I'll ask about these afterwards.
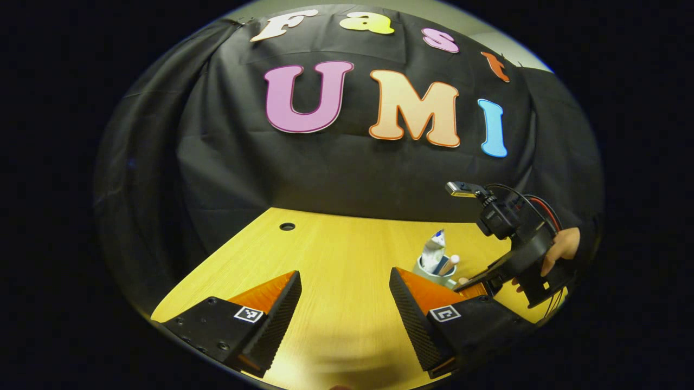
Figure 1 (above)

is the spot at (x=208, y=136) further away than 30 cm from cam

Yes

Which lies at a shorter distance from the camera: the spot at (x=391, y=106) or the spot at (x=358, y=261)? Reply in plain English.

The spot at (x=358, y=261) is closer.

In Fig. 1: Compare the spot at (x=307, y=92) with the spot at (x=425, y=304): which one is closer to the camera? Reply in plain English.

The spot at (x=425, y=304) is closer to the camera.

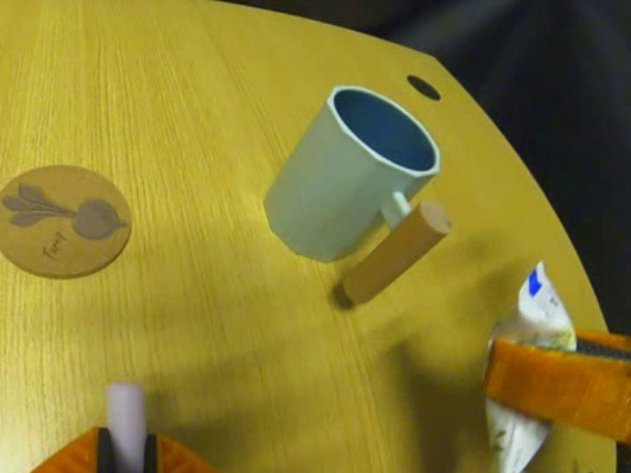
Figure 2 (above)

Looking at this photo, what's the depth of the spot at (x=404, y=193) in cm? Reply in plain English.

Roughly 23.6 cm from the viewpoint.

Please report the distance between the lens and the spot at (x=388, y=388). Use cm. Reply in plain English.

Looks like 25.6 cm.

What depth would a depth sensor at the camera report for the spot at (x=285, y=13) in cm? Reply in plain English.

About 54.2 cm from the camera.

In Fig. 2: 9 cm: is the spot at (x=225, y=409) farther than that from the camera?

Yes

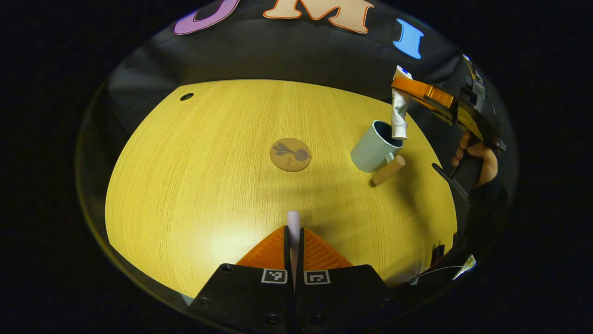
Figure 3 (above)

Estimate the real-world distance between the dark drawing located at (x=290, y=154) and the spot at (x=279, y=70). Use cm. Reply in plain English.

About 42.8 cm.

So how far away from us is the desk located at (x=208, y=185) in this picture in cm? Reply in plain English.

Around 22.2 cm.

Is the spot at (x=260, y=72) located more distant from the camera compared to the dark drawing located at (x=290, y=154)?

Yes

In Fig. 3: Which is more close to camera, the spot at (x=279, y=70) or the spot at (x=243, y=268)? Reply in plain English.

Closer: the spot at (x=243, y=268)

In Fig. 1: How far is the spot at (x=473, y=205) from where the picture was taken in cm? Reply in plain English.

Around 58.8 cm.

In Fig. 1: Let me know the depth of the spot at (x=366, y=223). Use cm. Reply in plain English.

Depth: 60.9 cm.

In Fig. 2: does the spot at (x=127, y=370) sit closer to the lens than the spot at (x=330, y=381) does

Yes

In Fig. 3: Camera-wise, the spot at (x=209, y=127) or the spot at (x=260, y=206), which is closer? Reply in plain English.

The spot at (x=260, y=206) is nearer the lens.

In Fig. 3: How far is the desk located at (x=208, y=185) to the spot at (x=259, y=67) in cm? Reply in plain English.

About 50.6 cm, straight-line.

